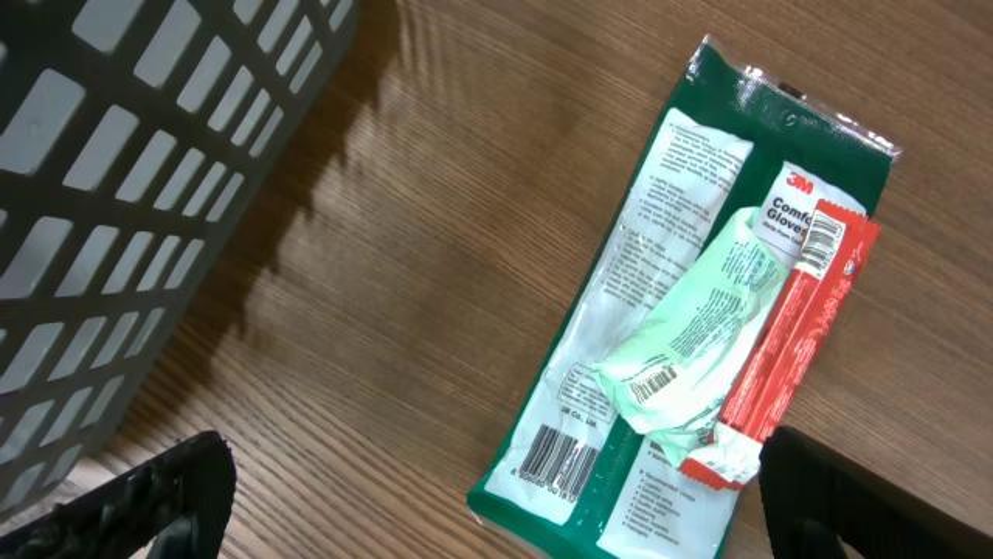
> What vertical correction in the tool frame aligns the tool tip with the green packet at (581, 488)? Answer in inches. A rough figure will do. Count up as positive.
-6
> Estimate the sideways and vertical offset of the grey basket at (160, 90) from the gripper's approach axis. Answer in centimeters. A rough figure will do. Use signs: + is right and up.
[-11, +6]
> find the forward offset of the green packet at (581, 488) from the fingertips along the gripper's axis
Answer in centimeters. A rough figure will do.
12
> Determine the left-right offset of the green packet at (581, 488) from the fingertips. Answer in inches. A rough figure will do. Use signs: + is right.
+2
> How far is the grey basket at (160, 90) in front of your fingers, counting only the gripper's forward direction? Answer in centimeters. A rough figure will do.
11
